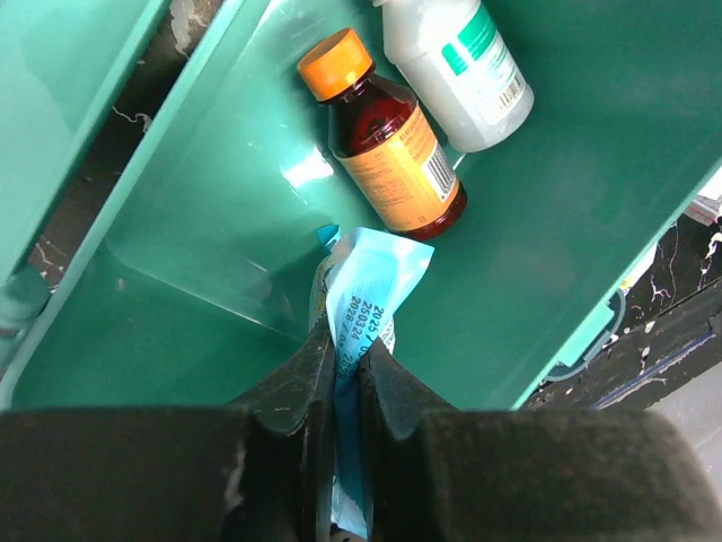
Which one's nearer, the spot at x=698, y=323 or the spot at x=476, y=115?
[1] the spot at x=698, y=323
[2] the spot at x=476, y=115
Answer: 2
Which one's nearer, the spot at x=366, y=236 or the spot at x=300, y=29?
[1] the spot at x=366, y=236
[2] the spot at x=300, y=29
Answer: 1
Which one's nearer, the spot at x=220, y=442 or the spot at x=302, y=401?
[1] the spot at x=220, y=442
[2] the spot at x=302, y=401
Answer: 1
